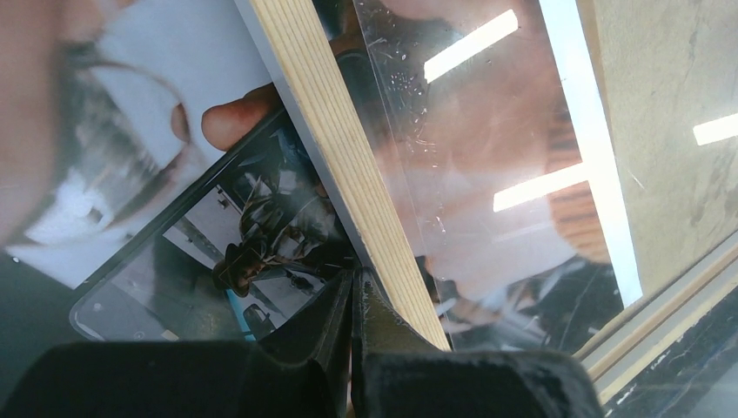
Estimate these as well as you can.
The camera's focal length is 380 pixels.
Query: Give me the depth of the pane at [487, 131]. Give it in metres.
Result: 0.162 metres
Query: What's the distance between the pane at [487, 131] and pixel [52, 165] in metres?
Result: 0.153 metres
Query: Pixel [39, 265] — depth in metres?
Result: 0.111 metres
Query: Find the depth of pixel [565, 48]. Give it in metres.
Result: 0.164 metres
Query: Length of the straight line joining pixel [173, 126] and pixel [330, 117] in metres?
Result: 0.048 metres
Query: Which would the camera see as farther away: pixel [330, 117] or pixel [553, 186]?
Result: Pixel [553, 186]
